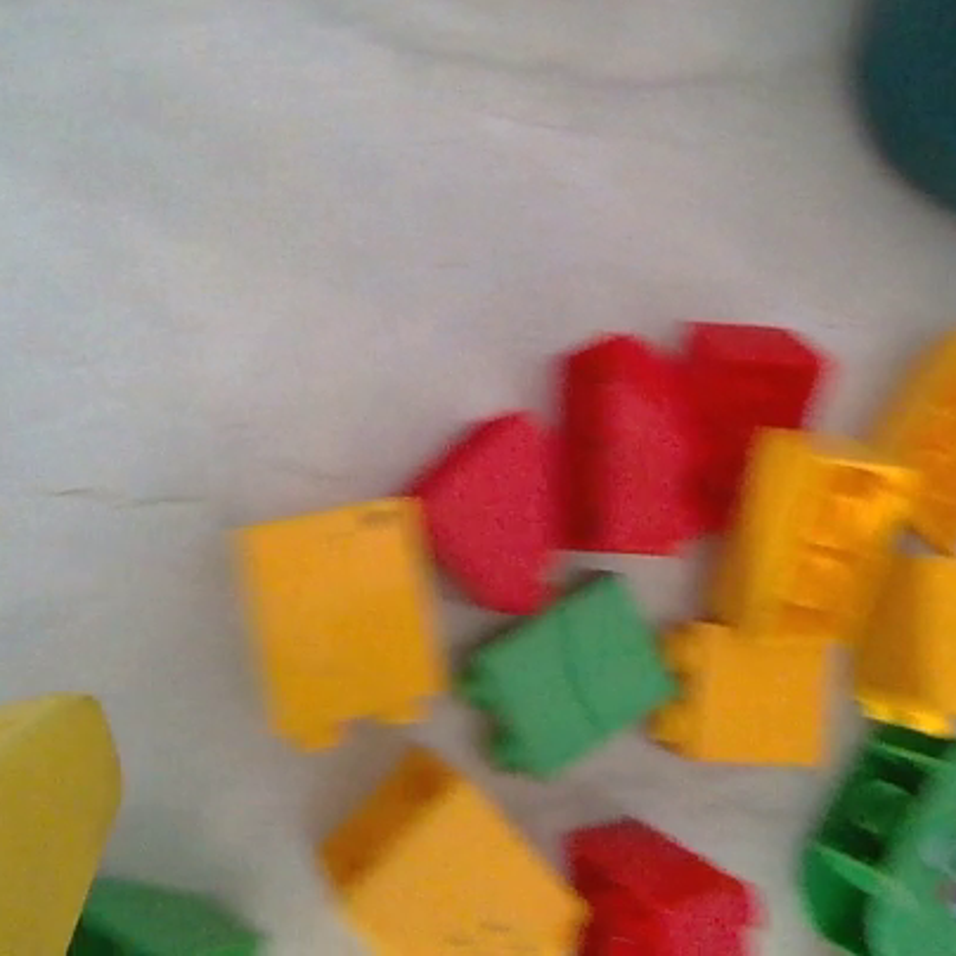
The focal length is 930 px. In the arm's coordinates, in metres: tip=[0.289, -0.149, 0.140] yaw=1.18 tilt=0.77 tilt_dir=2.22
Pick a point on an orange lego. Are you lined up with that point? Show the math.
Orange lego: at (334, 578)
Where the gripper would land if lowered vertically: (367, 664)
Offset right in the image ≈ -0.006 m
Offset up in the image ≈ 0.016 m
Image right, in the arm's axes = (cos(yaw), sin(yaw)) = (cos(1.18), sin(1.18)) = (0.381, 0.925)
Image up, in the arm's axes = (-sin(yaw), cos(yaw)) = (-0.925, 0.381)
Move = offset right * image right + offset up * image up = -0.006 * (0.381, 0.925) + 0.016 * (-0.925, 0.381) = (-0.017, 0.001) m
Target = tip + move = (0.289, -0.149) + (-0.017, 0.001) = (0.272, -0.148) m
Distance to move = sqrt((-0.017)^2 + 0.001^2) = 0.017 m
Lined up (within 0.02 m)? 0.017 < 0.02, so yes
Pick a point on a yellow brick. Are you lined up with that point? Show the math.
Yellow brick: at (429, 871)
Where the gripper would land if lowered vertically: (367, 664)
Offset right in the image ≈ 0.013 m
Offset up in the image ≈ -0.039 m
Image right, in the arm's axes = (cos(yaw), sin(yaw)) = (cos(1.18), sin(1.18)) = (0.381, 0.925)
Image up, in the arm's axes = (-sin(yaw), cos(yaw)) = (-0.925, 0.381)
Move = offset right * image right + offset up * image up = 0.013 * (0.381, 0.925) + (-0.039) * (-0.925, 0.381) = (0.041, -0.003) m
Target = tip + move = (0.289, -0.149) + (0.041, -0.003) = (0.330, -0.152) m
Distance to move = sqrt(0.041^2 + (-0.003)^2) = 0.041 m
Lined up (within 0.02 m)? 0.041 >= 0.02, so no
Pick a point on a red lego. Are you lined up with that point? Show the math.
Red lego: at (486, 495)
Where the gripper would land if lowered vertically: (367, 664)
Offset right in the image ≈ 0.023 m
Offset up in the image ≈ 0.031 m
Image right, in the arm's axes = (cos(yaw), sin(yaw)) = (cos(1.18), sin(1.18)) = (0.381, 0.925)
Image up, in the arm's axes = (-sin(yaw), cos(yaw)) = (-0.925, 0.381)
Move = offset right * image right + offset up * image up = 0.023 * (0.381, 0.925) + 0.031 * (-0.925, 0.381) = (-0.020, 0.033) m
Target = tip + move = (0.289, -0.149) + (-0.020, 0.033) = (0.269, -0.116) m
Distance to move = sqrt((-0.020)^2 + 0.033^2) = 0.039 m
Lined up (within 0.02 m)? 0.039 >= 0.02, so no
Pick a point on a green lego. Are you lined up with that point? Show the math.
Green lego: at (576, 673)
Where the gripper would land if lowered vertically: (367, 664)
Offset right in the image ≈ 0.050 m
Offset up in the image ≈ -0.005 m
Image right, in the arm's axes = (cos(yaw), sin(yaw)) = (cos(1.18), sin(1.18)) = (0.381, 0.925)
Image up, in the arm's axes = (-sin(yaw), cos(yaw)) = (-0.925, 0.381)
Move = offset right * image right + offset up * image up = 0.050 * (0.381, 0.925) + (-0.005) * (-0.925, 0.381) = (0.024, 0.044) m
Target = tip + move = (0.289, -0.149) + (0.024, 0.044) = (0.313, -0.105) m
Distance to move = sqrt(0.024^2 + 0.044^2) = 0.050 m
Lined up (within 0.02 m)? 0.050 >= 0.02, so no
